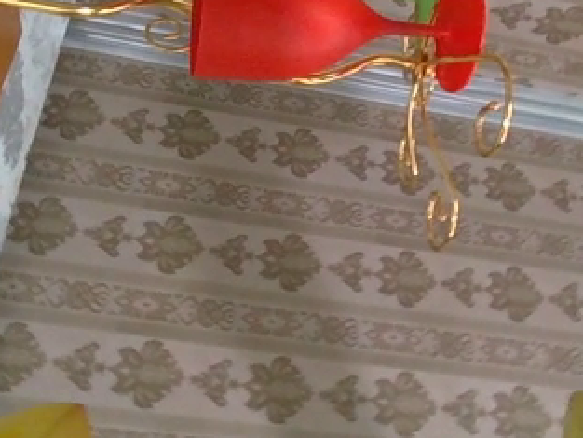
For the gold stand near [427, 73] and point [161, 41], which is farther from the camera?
point [161, 41]
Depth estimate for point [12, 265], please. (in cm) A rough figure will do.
76 cm
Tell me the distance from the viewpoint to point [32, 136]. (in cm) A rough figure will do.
76 cm
